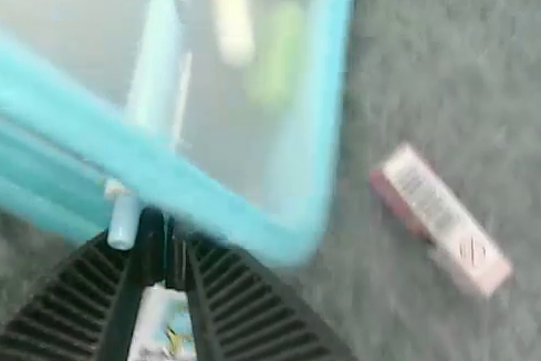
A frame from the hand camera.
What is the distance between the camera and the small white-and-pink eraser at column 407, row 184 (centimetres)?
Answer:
Roughly 19.8 centimetres.
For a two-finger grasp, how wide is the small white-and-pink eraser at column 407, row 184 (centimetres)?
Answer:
Looks like 2.0 centimetres.
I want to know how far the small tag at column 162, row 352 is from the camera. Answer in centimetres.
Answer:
About 17.3 centimetres.
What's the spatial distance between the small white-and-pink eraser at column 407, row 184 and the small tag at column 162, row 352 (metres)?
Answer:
I'd say 0.113 metres.
